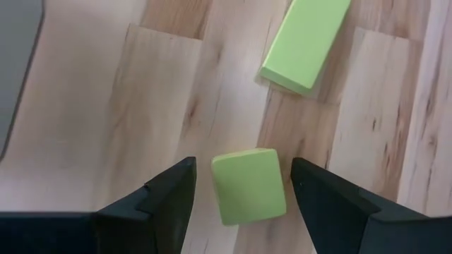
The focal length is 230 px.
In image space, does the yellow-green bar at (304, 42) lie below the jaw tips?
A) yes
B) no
B)
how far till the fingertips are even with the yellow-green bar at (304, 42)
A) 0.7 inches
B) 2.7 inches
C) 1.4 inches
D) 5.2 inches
C)
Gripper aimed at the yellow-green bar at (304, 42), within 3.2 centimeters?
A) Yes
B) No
B)
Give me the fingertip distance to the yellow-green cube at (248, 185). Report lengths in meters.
0.009 meters
